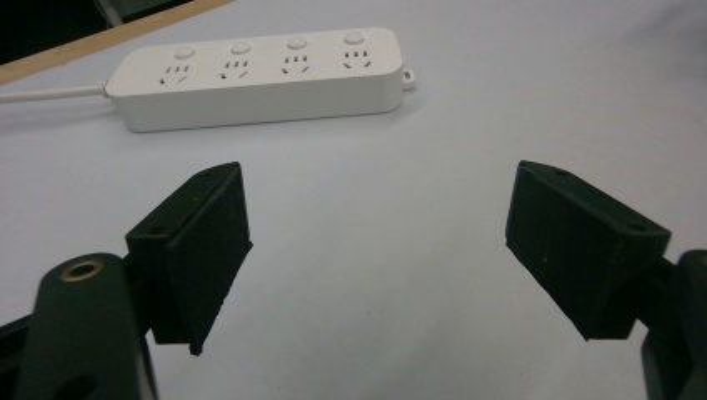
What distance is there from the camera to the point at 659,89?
10.24 inches

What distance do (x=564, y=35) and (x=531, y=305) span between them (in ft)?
0.878

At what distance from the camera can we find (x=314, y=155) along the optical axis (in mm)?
238

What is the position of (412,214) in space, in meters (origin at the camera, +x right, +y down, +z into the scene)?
(0.033, 0.008, 0.202)

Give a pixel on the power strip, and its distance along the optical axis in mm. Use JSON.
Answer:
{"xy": [259, 79], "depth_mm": 239}

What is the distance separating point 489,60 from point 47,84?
0.380 metres

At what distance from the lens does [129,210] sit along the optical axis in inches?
8.45

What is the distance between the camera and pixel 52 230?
20.8 centimetres

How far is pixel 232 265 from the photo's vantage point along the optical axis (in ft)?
0.314

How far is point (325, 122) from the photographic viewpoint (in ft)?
0.849

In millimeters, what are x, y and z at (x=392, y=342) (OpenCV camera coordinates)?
(17, 62, 158)

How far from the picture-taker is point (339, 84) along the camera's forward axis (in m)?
0.240

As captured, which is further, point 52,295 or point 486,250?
point 486,250

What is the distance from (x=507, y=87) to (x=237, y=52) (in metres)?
0.203

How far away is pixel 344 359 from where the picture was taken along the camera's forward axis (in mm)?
155

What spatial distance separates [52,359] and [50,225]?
0.209 m

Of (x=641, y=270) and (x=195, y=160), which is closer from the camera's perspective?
(x=641, y=270)

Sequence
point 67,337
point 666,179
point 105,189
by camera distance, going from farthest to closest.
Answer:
point 105,189 > point 666,179 > point 67,337
